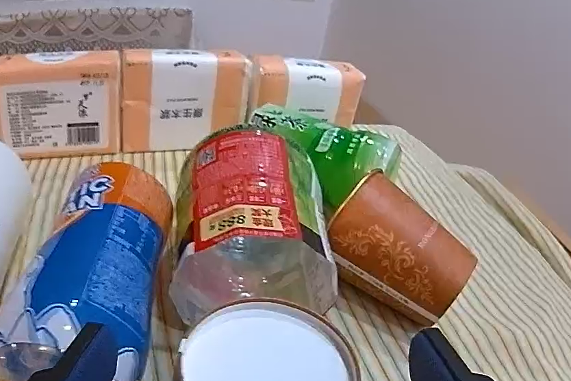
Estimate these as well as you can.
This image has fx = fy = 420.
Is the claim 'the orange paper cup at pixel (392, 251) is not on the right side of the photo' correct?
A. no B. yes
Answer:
A
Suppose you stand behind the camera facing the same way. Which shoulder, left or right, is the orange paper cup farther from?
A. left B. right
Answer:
A
